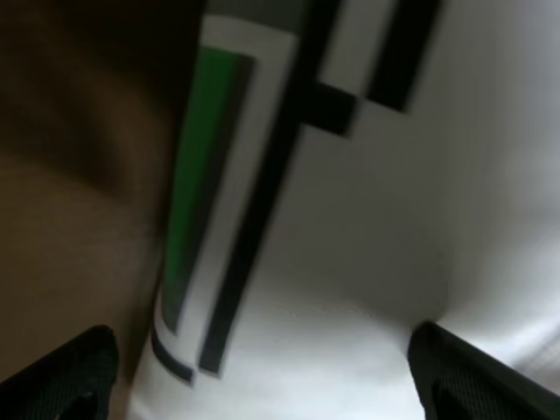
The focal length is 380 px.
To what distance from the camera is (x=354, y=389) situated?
11.9 cm

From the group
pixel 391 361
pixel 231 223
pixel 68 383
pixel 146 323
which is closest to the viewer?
pixel 68 383

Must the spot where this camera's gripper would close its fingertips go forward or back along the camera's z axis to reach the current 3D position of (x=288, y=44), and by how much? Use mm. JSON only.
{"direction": "back", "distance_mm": 18}

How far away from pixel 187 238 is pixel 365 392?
0.076 m

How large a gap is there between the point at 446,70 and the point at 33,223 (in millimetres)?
129

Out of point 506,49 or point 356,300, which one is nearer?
point 506,49

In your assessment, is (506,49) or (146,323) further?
(146,323)

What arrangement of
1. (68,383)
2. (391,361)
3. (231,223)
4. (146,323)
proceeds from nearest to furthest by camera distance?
(68,383) → (231,223) → (391,361) → (146,323)

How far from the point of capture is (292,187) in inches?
3.50

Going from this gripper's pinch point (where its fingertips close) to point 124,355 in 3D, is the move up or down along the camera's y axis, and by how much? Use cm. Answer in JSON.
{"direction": "down", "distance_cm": 2.4}

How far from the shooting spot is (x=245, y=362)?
111 mm

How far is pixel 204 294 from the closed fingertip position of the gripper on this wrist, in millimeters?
19

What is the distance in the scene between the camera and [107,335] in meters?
0.089

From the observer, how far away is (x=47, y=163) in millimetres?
116

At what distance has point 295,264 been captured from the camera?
0.097 m

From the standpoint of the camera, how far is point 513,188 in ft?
0.322

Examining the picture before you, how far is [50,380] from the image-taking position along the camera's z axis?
0.214 ft

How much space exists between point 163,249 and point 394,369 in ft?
0.281

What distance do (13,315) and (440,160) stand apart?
0.151 m

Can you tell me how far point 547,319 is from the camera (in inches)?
4.77

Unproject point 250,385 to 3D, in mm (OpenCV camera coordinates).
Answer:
(-9, 54, 115)

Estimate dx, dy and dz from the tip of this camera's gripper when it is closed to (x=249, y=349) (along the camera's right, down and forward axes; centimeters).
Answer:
(-0.4, 0.6, 1.3)

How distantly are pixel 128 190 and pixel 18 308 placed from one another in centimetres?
6.3

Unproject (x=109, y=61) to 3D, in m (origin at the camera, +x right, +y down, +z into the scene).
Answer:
(-0.049, -0.043, 0.107)

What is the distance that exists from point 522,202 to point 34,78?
0.139 meters

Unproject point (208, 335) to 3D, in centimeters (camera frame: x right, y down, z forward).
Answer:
(-2.0, 3.5, 10.5)

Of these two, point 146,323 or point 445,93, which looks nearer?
point 445,93
